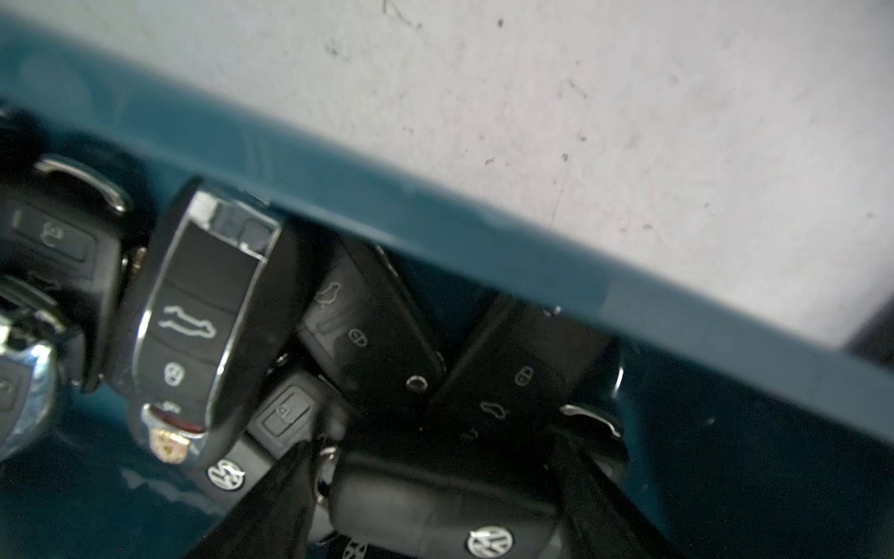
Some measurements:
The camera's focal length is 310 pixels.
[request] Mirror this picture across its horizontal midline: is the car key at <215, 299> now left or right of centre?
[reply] left
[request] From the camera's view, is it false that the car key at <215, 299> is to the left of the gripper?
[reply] no
